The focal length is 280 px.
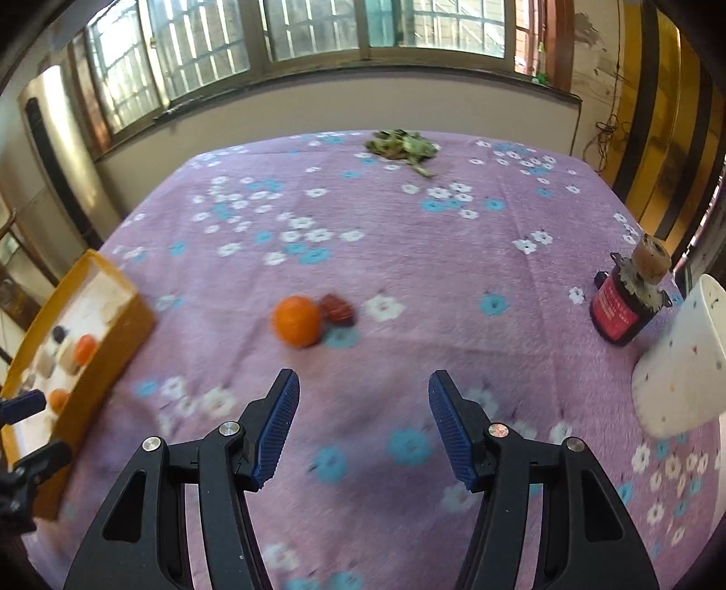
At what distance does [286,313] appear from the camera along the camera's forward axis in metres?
0.178

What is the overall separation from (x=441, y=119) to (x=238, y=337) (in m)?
1.117

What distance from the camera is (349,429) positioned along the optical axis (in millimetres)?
156

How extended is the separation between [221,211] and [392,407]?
32.9 centimetres

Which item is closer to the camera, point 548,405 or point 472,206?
point 548,405

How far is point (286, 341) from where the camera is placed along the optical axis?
18.2 centimetres

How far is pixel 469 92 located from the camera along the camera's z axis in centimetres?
78.9

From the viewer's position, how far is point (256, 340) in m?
0.199

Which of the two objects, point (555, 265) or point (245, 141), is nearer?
point (555, 265)

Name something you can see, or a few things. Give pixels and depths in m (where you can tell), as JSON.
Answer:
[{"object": "white speckled cup", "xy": [676, 368]}, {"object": "purple flowered cloth", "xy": [409, 272], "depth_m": 0.230}, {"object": "red-labelled jar", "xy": [624, 302]}, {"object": "orange fruit", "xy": [297, 321], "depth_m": 0.176}, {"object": "dark red fruit", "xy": [338, 310], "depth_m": 0.195}]

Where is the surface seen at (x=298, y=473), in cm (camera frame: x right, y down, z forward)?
(-3.7, 10.0, 14.0)

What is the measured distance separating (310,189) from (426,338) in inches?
9.88

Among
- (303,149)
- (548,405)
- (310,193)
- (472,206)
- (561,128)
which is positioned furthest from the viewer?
(561,128)

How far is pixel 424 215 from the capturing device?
279 mm

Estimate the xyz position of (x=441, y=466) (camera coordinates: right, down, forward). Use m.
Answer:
(0.047, 0.094, 0.136)

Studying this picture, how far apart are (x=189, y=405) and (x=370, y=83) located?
3.786 ft

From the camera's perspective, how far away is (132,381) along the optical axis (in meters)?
0.182

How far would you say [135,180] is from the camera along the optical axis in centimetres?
122.9
